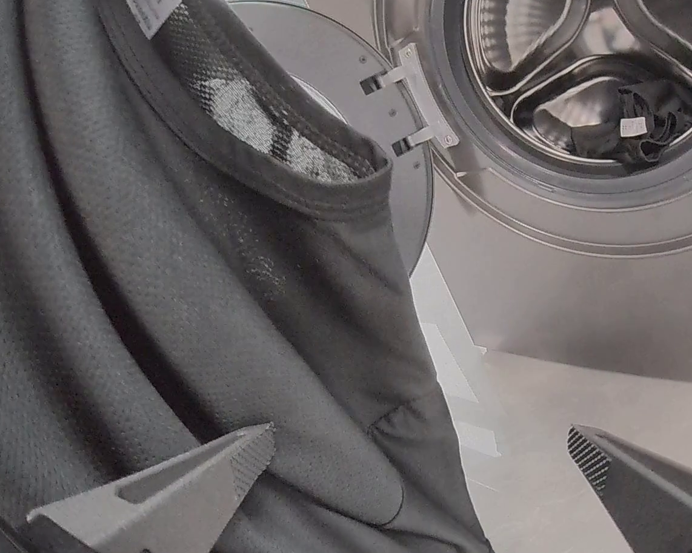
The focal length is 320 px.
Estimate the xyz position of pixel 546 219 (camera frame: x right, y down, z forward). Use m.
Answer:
(0.233, -0.068, 0.317)

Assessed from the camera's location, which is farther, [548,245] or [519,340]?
[519,340]

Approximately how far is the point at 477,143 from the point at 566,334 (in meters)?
0.310

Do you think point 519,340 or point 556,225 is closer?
point 556,225

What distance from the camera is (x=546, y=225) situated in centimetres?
32.2

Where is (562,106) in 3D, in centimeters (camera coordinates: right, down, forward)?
(37.9, -31.7, 43.9)

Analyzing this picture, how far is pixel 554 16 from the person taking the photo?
0.338 meters

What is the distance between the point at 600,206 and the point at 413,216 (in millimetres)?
213

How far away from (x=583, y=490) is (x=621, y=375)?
19.1 centimetres

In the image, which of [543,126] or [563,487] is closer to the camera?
[563,487]

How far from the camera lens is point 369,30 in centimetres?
32.7

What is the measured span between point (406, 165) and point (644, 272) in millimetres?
301

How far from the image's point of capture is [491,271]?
1.402 ft

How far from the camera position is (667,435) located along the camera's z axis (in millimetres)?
244

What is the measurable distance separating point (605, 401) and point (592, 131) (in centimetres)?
39.6

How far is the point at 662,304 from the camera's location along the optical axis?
24.8 centimetres

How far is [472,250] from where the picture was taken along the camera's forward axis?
42.8 cm

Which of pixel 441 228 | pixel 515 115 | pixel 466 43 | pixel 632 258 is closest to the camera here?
pixel 632 258

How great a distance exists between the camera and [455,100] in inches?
12.15

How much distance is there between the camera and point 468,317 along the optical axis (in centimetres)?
53.5

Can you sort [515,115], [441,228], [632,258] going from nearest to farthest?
[632,258] → [441,228] → [515,115]

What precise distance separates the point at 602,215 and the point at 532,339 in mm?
259

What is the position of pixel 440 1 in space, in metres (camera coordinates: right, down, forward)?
(0.081, -0.281, 0.245)
